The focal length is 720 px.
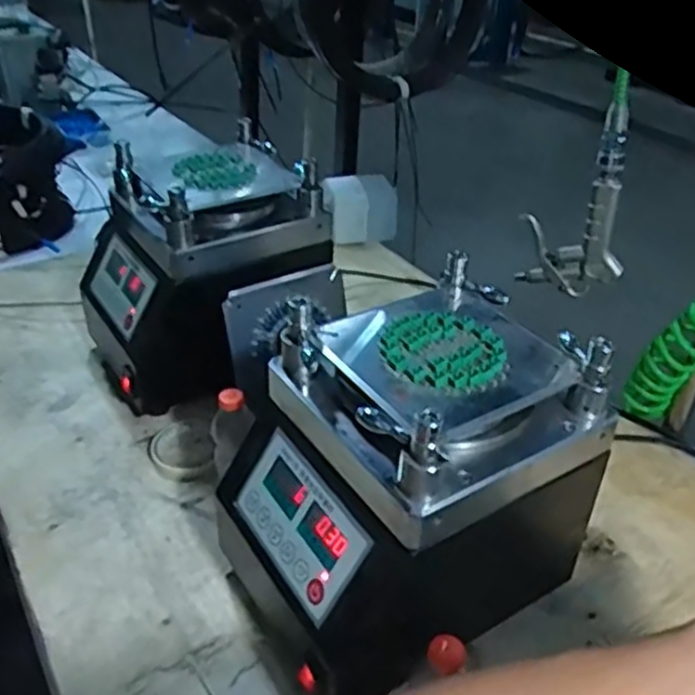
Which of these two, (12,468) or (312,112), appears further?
(312,112)

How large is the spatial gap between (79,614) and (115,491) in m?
0.173

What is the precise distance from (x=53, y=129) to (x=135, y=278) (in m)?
0.748

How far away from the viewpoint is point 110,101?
231.4cm

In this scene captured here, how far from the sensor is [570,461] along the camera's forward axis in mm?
590

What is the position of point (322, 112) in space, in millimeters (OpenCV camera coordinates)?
(-57, -545, 1678)

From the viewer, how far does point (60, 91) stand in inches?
86.65

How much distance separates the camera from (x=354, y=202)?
1.350 m

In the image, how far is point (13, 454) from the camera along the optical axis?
908mm

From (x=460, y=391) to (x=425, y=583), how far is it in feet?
0.475

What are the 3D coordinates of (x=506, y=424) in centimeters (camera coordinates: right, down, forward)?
(12.6, 6.1, 57.3)

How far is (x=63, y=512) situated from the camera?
0.813 meters

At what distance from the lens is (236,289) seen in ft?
2.940

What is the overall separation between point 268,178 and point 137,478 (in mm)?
408

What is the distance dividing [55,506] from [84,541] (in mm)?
68

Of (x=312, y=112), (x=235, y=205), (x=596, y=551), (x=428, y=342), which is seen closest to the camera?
(x=428, y=342)

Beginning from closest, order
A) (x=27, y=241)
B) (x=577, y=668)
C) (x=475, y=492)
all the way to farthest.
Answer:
(x=577, y=668) → (x=475, y=492) → (x=27, y=241)

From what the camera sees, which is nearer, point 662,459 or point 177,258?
point 177,258

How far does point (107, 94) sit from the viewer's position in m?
2.300

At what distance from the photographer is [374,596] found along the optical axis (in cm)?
53.4

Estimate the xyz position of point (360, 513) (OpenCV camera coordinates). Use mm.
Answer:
(10, 128, 556)

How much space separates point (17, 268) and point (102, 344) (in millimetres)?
391

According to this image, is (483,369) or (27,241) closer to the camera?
(483,369)
